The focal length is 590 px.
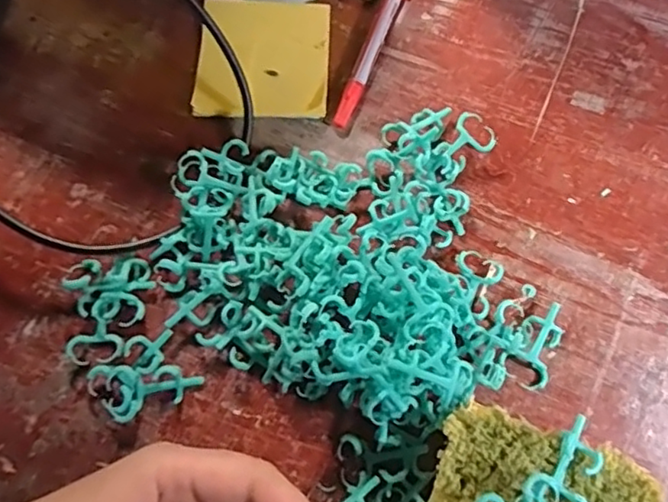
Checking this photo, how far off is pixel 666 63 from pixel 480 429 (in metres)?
0.241

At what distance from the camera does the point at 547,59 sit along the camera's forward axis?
1.096 feet

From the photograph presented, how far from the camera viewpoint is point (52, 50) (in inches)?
14.03

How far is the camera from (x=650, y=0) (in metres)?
0.339

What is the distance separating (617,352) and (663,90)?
0.511 ft

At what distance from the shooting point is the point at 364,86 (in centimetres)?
33.3

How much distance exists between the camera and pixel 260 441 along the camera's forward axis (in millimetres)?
297

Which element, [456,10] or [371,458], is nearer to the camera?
[371,458]

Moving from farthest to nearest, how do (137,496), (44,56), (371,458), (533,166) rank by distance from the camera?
(44,56), (533,166), (371,458), (137,496)

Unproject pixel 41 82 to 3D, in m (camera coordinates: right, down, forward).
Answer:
(-0.167, -0.099, 0.352)

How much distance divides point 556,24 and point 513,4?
0.095ft

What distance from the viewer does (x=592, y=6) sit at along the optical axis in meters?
0.341

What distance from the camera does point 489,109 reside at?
329mm

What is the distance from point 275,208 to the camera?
1.050ft

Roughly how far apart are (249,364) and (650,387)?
0.197 metres

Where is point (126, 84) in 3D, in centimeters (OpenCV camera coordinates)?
(-11.9, -9.8, 35.0)

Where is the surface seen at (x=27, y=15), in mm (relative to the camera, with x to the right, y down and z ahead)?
(-182, -143, 363)

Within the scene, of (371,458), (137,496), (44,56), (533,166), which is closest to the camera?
(137,496)

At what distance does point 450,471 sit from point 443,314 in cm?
6.6

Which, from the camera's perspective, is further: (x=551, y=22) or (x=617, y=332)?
(x=551, y=22)

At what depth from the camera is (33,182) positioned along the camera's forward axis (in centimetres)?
33.7

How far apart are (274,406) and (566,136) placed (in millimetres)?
213

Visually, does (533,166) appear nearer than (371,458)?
No
